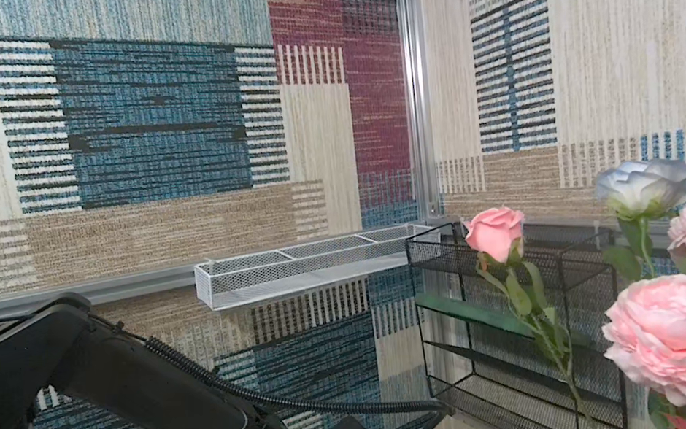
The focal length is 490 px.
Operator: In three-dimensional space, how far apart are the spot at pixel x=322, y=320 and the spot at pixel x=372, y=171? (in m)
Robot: 0.288 meters.
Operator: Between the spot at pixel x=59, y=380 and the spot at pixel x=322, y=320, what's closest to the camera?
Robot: The spot at pixel x=59, y=380.
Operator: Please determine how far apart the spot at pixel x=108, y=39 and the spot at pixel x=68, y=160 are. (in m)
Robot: 0.170 meters.
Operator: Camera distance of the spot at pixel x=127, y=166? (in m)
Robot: 0.755 meters.
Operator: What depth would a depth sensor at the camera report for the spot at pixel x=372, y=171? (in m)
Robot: 0.976 meters.
